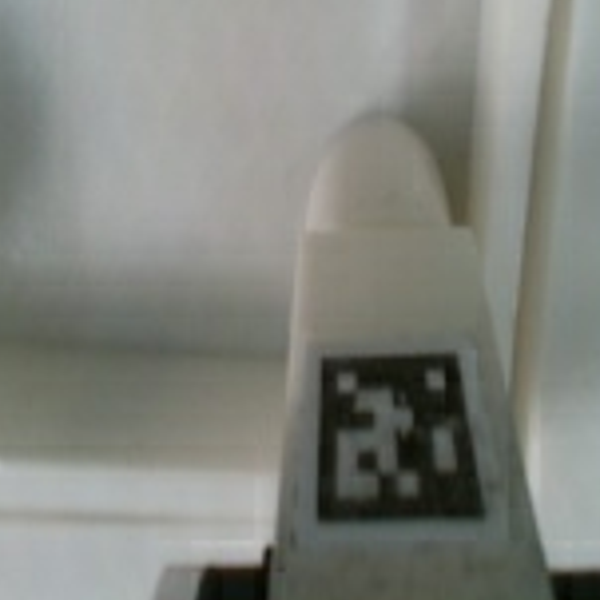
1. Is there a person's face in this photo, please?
No, there isn't.
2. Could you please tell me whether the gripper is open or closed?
I can't tell for certain, as only one finger-like part is clearly visible.
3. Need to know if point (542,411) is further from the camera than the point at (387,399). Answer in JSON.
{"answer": true}
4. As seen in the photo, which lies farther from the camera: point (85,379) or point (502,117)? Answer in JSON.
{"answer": "point (85,379)"}
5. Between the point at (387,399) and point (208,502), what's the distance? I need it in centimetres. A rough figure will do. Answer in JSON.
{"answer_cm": 7}
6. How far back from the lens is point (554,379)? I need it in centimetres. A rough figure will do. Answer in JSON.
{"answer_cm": 12}
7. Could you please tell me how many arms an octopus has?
An octopus has eight arms.
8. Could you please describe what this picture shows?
A pale gripper finger with a rounded tip and a black-and-white square marker points into a blurry, whitish area with pale ledges or edges along the bottom and right.
